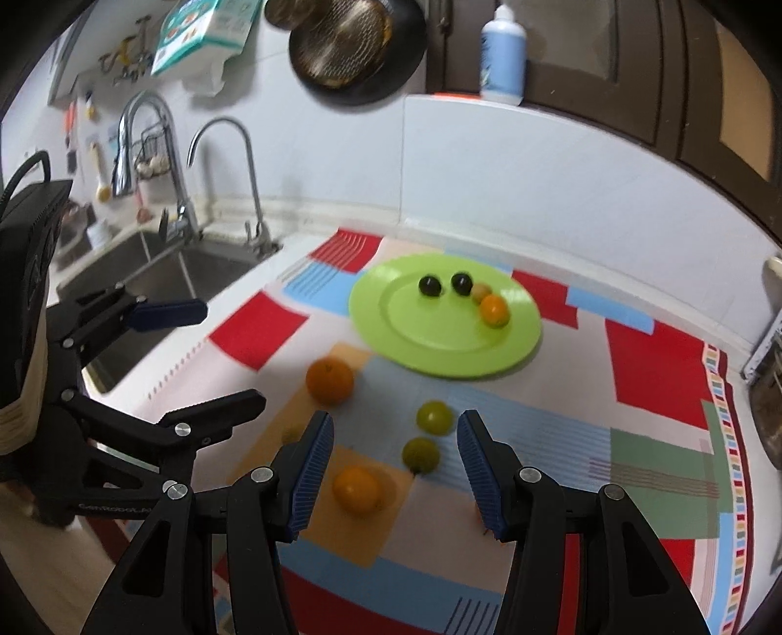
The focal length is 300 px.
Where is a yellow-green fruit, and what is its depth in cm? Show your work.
Position in the image: (419, 453)
Opposite edges: (401, 455), (439, 455)
Span in the image = 439 - 401 = 38 px
Actual span ≈ 2.7 cm
Depth = focal length * actual span / span in the image = 300 * 2.7 / 38 = 21.3 cm
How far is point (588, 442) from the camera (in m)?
0.22
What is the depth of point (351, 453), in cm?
21.9
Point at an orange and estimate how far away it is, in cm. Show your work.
Position in the image: (330, 378)
Opposite edges: (329, 356), (329, 405)
Span in the image = 405 - 356 = 49 px
Actual span ≈ 4.0 cm
Depth = focal length * actual span / span in the image = 300 * 4.0 / 49 = 24.5 cm
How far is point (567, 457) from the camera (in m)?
0.21
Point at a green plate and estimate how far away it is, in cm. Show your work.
Position in the image: (441, 336)
Opposite edges: (349, 296), (540, 335)
Span in the image = sqrt((540 - 349)^2 + (335 - 296)^2) = 195 px
Actual span ≈ 21.6 cm
Depth = focal length * actual span / span in the image = 300 * 21.6 / 195 = 33.2 cm
